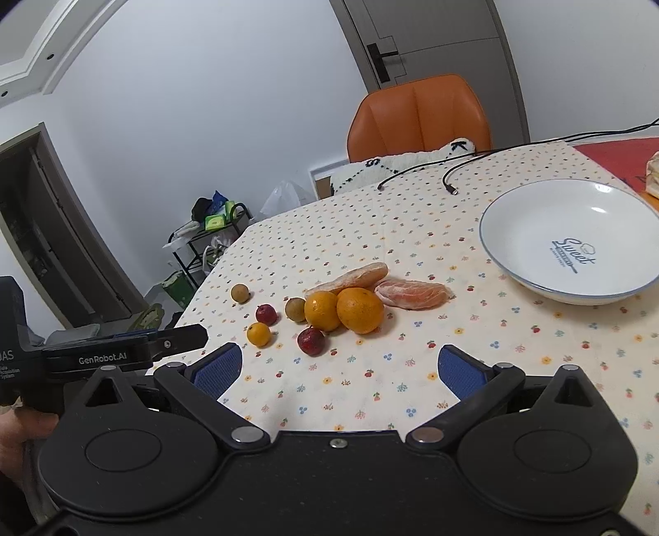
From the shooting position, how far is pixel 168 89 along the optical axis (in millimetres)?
1526

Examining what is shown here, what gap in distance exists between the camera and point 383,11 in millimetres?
1189

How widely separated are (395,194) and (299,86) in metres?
1.395

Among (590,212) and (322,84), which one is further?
(322,84)

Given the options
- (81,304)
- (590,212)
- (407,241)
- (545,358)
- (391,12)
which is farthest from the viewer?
(81,304)

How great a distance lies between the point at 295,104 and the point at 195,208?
3.088 feet

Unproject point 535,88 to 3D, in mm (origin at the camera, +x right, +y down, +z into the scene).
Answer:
(1005, -945, 1128)

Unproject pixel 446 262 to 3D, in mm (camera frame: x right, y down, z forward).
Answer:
(115, -12, 319)

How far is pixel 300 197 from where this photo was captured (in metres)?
1.700

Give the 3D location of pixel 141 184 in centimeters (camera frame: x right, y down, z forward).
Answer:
(-152.4, -68.2, 195.5)

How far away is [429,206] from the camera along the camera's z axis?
0.438 metres

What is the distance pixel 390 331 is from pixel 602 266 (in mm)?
219

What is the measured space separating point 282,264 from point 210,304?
128mm

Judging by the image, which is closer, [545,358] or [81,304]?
[545,358]

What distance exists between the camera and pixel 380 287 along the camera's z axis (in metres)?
0.296

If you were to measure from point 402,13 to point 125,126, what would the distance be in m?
2.006

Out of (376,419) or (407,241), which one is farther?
(407,241)

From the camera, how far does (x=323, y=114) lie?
5.256ft

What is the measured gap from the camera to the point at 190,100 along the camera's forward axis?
5.184 feet

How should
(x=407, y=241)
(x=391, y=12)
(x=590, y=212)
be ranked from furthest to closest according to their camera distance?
1. (x=391, y=12)
2. (x=407, y=241)
3. (x=590, y=212)

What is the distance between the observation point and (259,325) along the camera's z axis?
0.320 metres

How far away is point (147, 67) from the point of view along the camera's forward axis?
4.661 feet

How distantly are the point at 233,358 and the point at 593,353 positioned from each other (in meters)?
0.238
